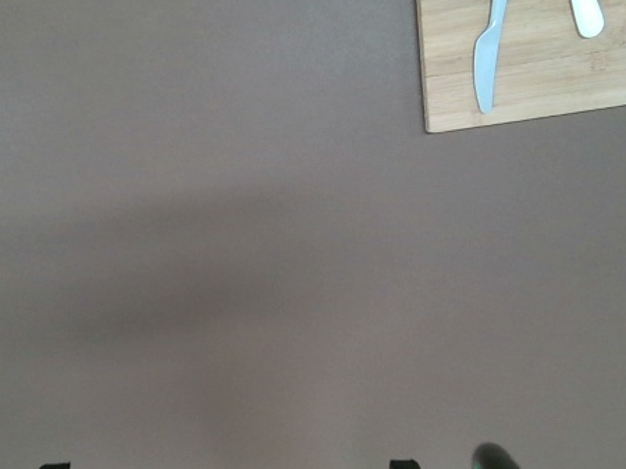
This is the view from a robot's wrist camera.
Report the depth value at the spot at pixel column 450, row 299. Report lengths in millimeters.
~629 millimeters

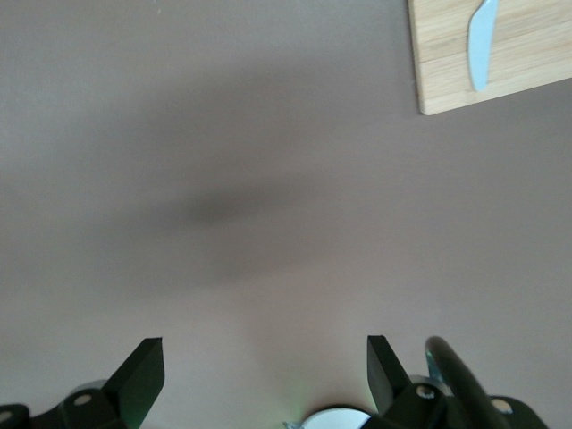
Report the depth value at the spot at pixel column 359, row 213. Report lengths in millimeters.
~439 millimeters

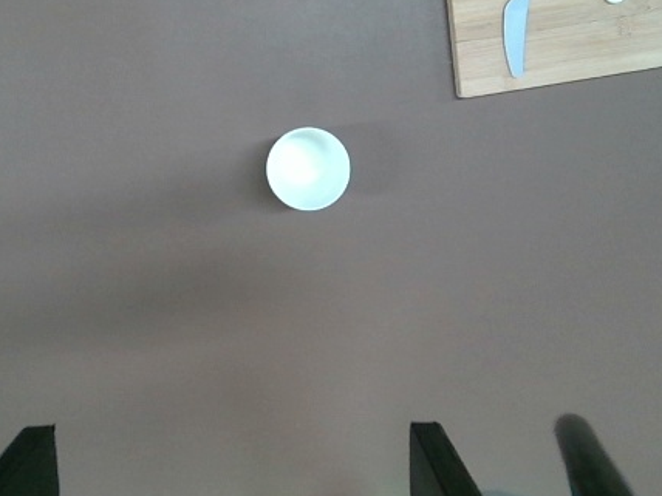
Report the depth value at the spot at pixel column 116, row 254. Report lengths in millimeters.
~629 millimeters

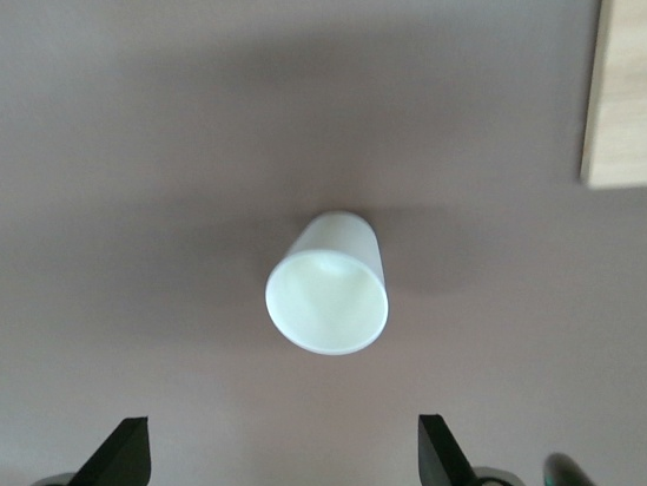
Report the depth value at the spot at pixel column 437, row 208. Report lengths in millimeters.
~323 millimeters

